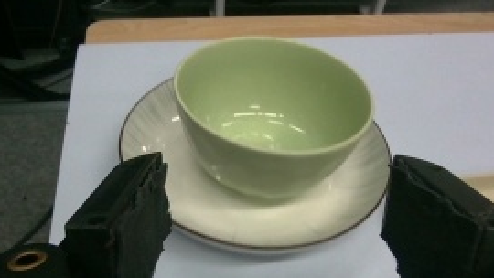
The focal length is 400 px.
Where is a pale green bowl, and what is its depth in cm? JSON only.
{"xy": [275, 105], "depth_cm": 30.0}
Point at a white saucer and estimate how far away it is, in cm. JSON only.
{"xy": [246, 224], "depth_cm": 24.4}
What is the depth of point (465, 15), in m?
0.563
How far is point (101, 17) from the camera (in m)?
1.633
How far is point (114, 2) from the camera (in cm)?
174.4
